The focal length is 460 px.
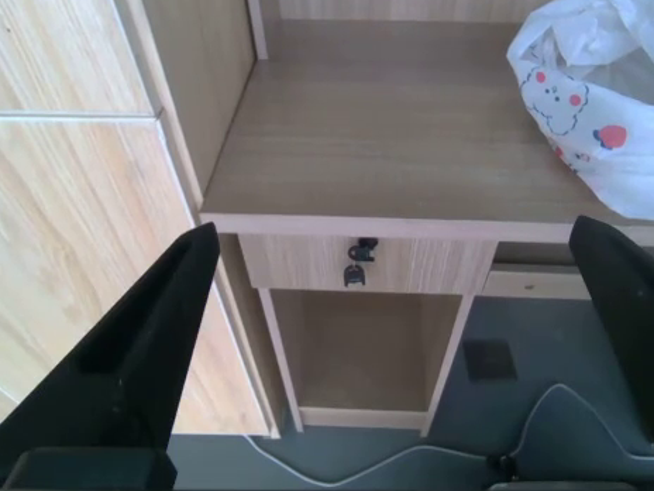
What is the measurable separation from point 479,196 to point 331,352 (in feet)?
2.010

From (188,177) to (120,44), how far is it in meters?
0.141

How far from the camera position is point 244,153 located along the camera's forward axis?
552 millimetres

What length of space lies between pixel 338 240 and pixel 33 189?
0.318m

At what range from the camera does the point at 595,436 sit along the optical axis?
975mm

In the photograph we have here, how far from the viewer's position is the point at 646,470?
92.7cm

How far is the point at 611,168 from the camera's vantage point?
0.443m

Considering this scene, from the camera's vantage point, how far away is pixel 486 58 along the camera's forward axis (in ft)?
2.228

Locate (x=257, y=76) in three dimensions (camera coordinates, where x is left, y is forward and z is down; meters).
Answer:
(0.099, 0.663, -0.239)

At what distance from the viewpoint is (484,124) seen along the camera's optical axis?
572 millimetres

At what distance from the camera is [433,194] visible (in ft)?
1.620

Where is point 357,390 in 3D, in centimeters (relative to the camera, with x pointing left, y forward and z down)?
(-6.4, 95.5, 30.4)

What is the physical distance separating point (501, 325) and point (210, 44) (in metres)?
0.954

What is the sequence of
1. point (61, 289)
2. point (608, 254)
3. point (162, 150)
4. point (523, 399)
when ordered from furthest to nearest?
1. point (523, 399)
2. point (61, 289)
3. point (162, 150)
4. point (608, 254)

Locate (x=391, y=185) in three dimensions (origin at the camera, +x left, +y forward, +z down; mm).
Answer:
(-71, 504, -65)

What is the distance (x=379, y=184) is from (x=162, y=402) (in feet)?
1.419

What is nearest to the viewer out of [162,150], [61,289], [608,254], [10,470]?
[10,470]

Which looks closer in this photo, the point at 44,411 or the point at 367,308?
the point at 44,411

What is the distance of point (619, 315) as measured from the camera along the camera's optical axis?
10.3cm

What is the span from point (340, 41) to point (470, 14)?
0.732 feet

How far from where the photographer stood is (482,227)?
1.537 ft

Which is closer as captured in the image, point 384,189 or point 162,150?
point 162,150

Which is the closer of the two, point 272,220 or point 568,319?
point 272,220
